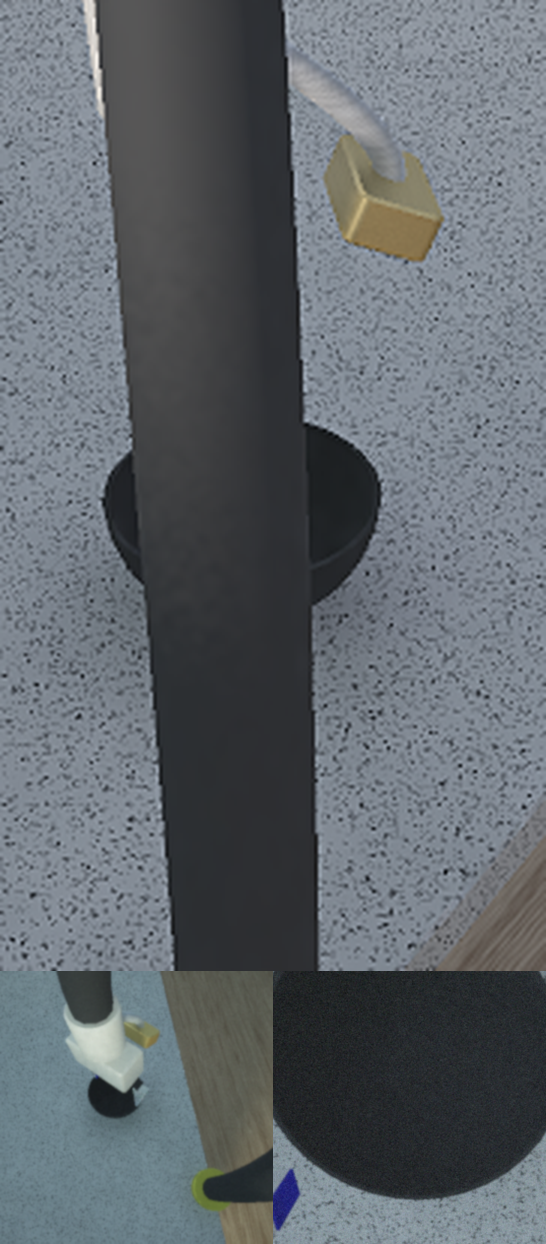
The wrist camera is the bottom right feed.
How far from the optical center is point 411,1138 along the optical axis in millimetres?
218

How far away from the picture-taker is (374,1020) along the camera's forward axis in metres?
0.21

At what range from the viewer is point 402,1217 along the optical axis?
0.896ft

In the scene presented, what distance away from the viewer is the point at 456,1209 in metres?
0.27

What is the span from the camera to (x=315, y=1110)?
0.661 feet

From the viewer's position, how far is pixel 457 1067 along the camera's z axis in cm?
21.5

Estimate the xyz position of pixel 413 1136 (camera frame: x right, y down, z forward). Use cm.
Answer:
(0.3, 1.6, 21.9)

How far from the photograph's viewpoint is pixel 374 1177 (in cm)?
19.9

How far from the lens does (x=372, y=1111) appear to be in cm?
22.0

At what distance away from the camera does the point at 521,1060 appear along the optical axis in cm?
18.9

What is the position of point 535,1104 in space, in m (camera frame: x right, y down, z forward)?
(0.063, -0.001, 0.179)
